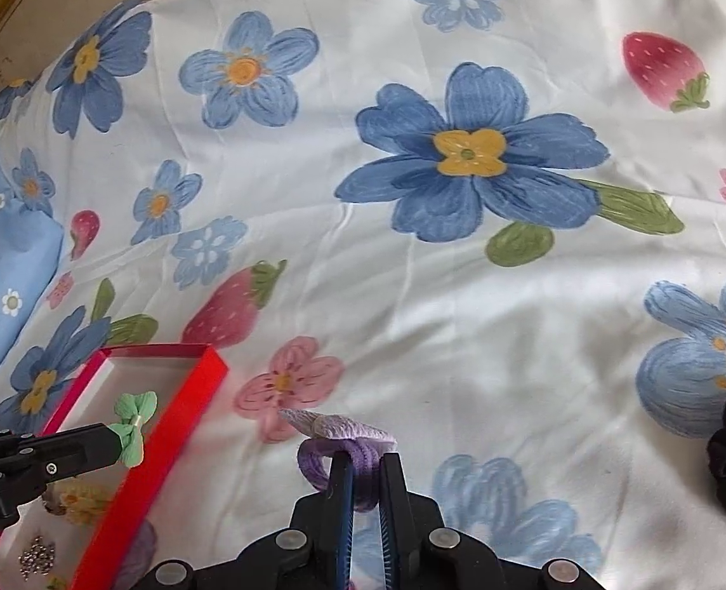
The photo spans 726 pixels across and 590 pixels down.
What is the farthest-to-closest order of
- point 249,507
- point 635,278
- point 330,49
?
1. point 330,49
2. point 635,278
3. point 249,507

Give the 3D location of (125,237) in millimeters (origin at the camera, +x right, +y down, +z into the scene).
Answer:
(-372, -106, 537)

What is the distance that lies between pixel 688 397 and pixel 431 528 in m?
0.174

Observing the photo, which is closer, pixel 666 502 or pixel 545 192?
pixel 666 502

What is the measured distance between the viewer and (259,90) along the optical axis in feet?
1.414

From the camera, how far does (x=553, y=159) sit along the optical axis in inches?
13.46

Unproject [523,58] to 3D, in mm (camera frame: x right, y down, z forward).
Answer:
(179, -279, 363)

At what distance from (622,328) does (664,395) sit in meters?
0.053

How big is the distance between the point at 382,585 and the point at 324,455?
0.229ft

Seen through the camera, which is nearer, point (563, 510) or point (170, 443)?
point (563, 510)

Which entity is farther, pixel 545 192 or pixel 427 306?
pixel 545 192

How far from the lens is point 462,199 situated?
345 millimetres

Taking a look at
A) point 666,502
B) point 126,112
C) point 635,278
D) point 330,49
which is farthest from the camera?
point 126,112

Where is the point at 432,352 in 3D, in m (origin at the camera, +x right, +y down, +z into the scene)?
(0.040, 0.033, 0.223)

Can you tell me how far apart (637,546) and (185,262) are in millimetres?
493

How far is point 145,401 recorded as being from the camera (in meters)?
0.176

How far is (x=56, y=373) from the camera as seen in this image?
0.390m

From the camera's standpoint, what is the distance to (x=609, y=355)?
18.6 cm

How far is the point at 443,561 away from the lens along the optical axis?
2.29 inches

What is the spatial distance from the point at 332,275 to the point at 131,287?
318mm

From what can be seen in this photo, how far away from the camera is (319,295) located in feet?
0.985

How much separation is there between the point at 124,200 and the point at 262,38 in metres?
0.341

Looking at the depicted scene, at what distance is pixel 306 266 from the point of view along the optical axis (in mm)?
336
